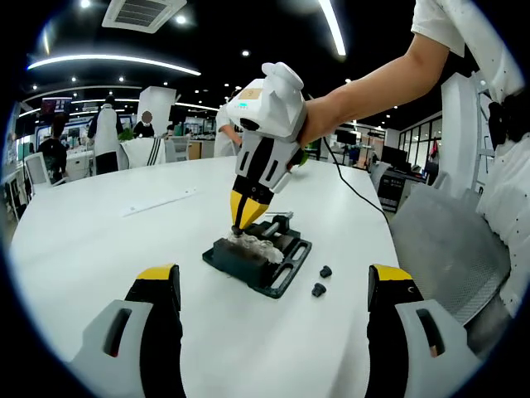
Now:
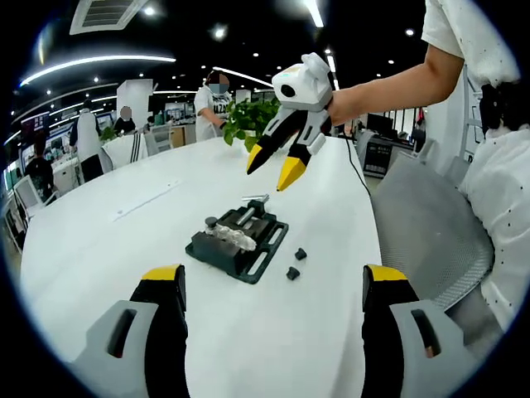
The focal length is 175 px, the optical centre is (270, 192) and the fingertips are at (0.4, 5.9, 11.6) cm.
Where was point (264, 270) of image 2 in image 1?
[288, 285]
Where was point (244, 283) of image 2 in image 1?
[267, 297]
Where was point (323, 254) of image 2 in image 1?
[347, 273]
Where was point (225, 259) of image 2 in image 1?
[248, 270]
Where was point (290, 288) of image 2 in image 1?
[315, 305]
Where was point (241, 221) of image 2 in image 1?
[266, 234]
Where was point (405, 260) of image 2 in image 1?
[423, 282]
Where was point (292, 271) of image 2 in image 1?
[319, 288]
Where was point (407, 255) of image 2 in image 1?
[425, 277]
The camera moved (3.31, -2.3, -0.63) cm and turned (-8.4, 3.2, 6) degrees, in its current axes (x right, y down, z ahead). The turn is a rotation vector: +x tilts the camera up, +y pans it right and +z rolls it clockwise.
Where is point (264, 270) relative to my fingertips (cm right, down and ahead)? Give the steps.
Same point in image 1: (288, 285)
Lens distortion: too large to triangulate
Depth by eye ~ 24.6 cm
Right of the camera ~ -0.9 cm
Down from the camera ~ 11.7 cm
From the fingertips = (right, down, depth) - fingertips = (-0.9, 11.7, 24.6) - (0.4, 5.9, 11.6) = (-1.3, 5.8, 13.0) cm
Is that point where the fingertips would close? no
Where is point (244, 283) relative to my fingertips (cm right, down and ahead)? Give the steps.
Same point in image 1: (267, 297)
Lens distortion: too large to triangulate
Depth by eye ~ 22.2 cm
Right of the camera ~ -3.7 cm
Down from the camera ~ 12.9 cm
From the fingertips = (right, down, depth) - fingertips = (-3.7, 12.9, 22.2) - (0.4, 5.9, 11.6) = (-4.1, 7.0, 10.6) cm
Is that point where the fingertips would close? no
